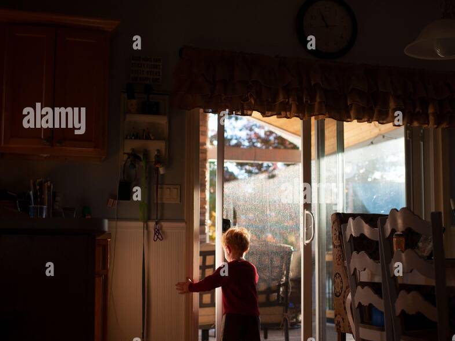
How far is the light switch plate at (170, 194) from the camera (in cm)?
399.0
